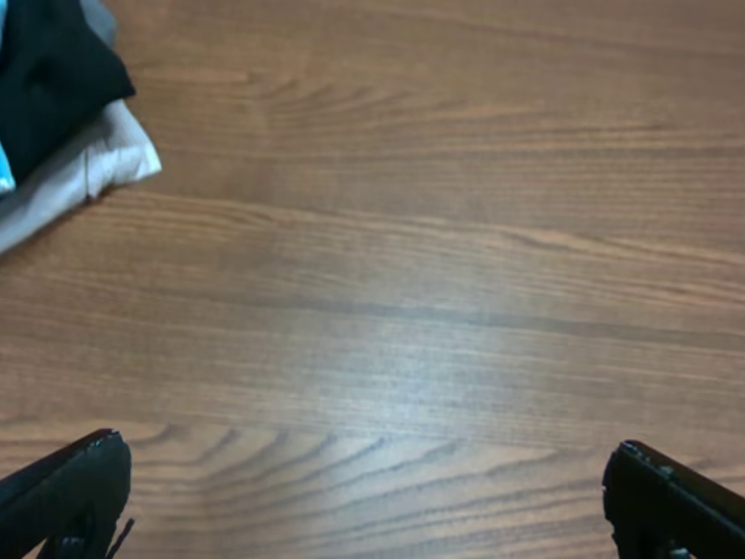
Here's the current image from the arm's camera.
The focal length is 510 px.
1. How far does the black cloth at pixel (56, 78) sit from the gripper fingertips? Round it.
approximately 29 centimetres
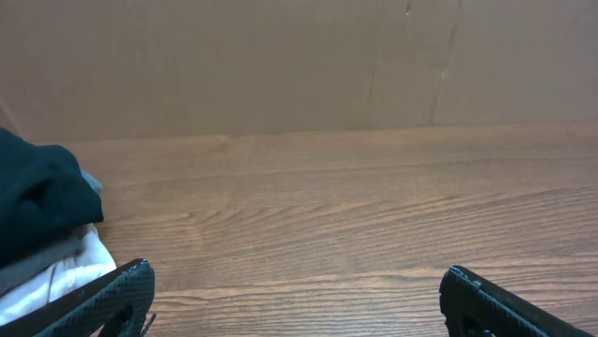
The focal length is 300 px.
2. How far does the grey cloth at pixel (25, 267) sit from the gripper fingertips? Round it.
approximately 27 centimetres
